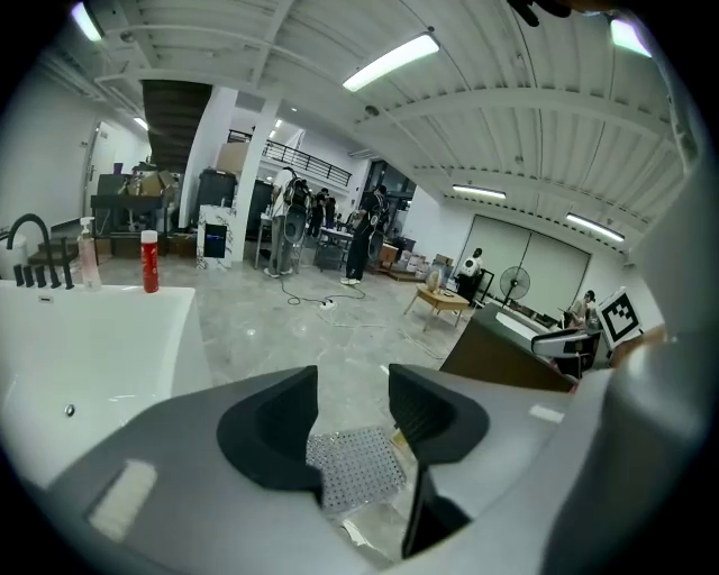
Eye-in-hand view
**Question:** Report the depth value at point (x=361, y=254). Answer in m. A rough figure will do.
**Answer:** In camera coordinates, point (x=361, y=254) has a depth of 2.6 meters.

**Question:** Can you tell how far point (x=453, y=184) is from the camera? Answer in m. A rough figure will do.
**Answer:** The camera is separated from point (x=453, y=184) by 3.2 meters.

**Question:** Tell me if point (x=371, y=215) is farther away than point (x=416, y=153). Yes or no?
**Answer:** no

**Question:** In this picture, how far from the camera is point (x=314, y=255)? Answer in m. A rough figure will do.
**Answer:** Measured from the camera, point (x=314, y=255) is 3.3 meters away.

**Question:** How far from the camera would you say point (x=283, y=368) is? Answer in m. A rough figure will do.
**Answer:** Point (x=283, y=368) appears at a camera distance of 1.0 meters.

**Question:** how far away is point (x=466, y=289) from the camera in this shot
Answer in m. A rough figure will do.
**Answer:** The distance from the camera to point (x=466, y=289) is 3.7 meters.

